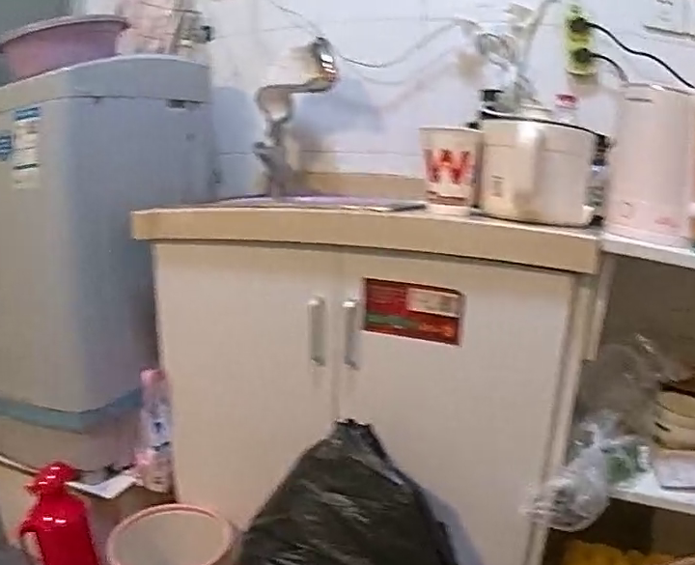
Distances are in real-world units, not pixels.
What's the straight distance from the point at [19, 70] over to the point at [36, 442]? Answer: 31.6 inches
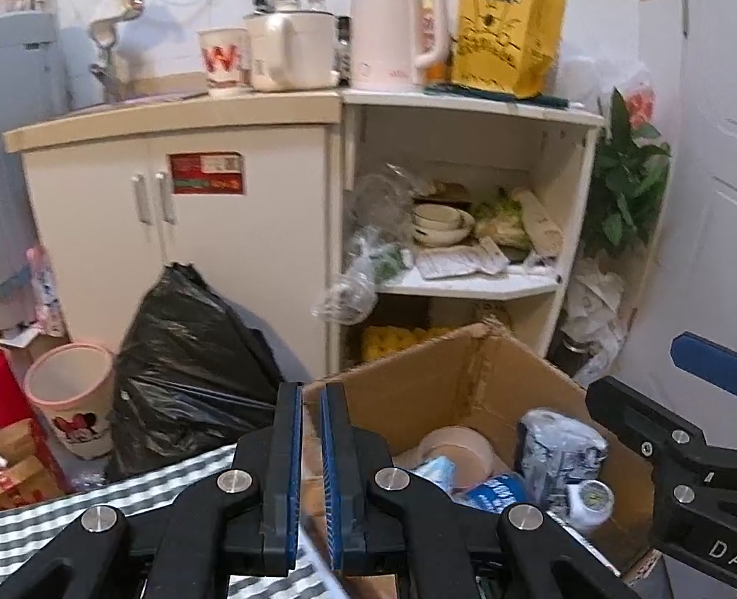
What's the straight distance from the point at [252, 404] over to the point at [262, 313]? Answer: 7.3 inches
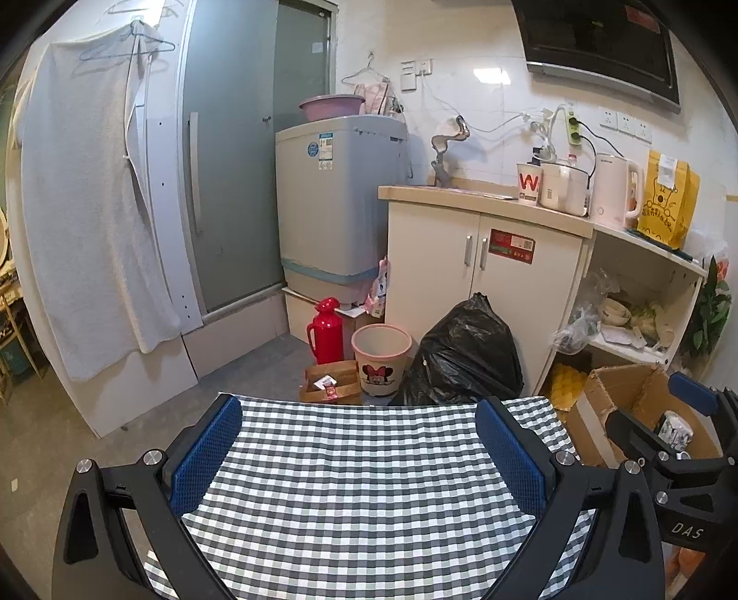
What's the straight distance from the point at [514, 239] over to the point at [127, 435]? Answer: 64.8 inches
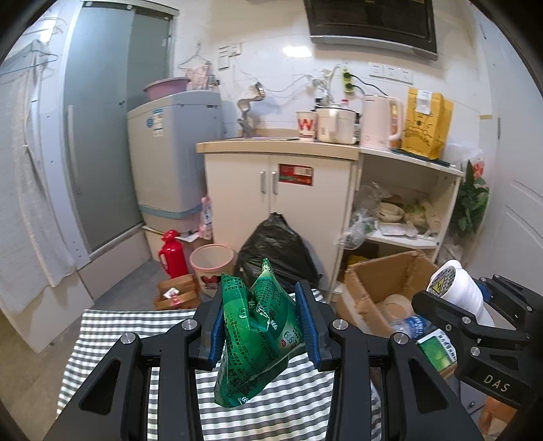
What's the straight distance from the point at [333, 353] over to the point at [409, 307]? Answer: 19.7 inches
